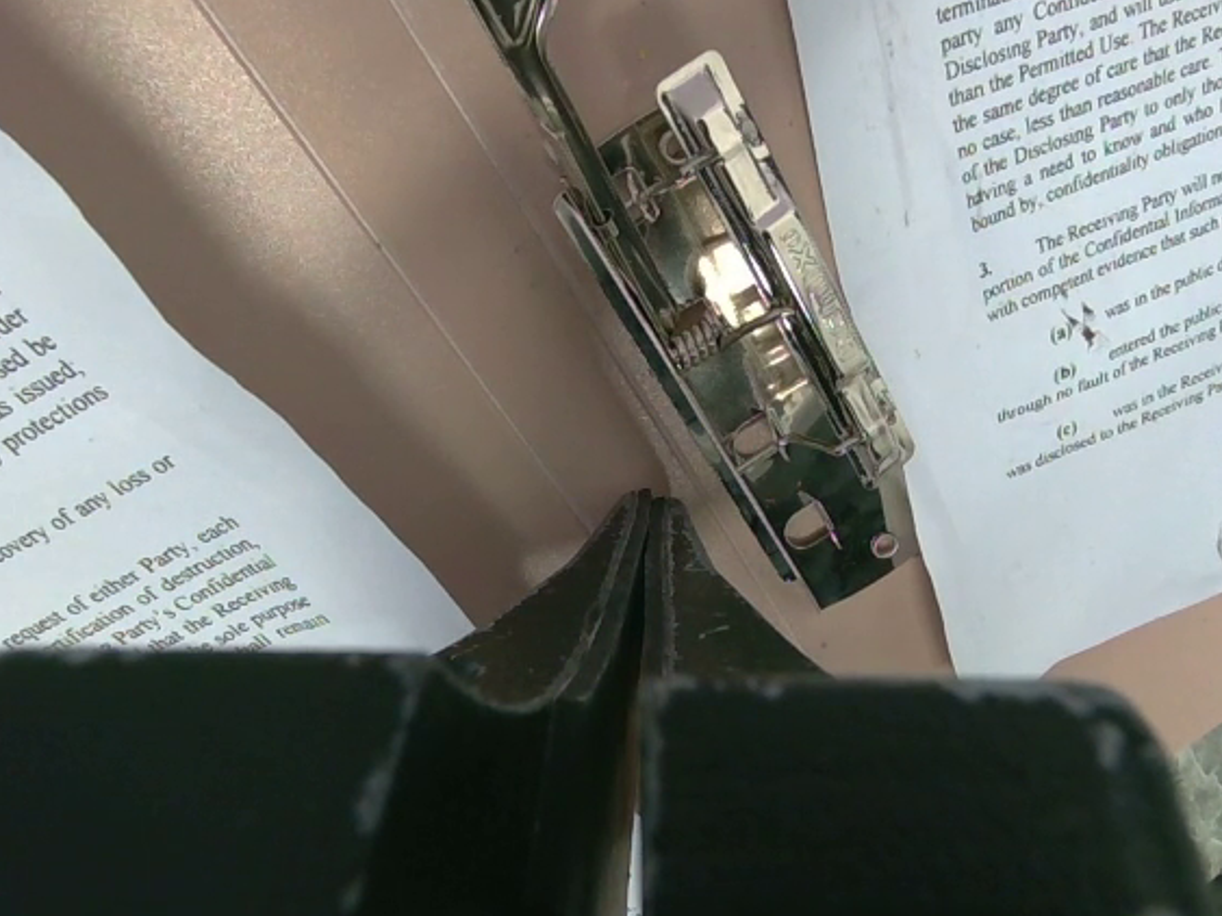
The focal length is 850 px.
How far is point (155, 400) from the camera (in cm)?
12.1
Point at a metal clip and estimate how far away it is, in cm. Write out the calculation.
Pixel: (684, 224)
Edges: (602, 282), (785, 187)
Size in pixels = sqrt((785 - 602)**2 + (282 - 187)**2) = 206 px
Real size ~ 3.1 cm
Depth = focal length * real size / size in pixels = 850 * 3.1 / 206 = 12.8 cm
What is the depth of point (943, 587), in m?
0.18
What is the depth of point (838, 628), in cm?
17.5
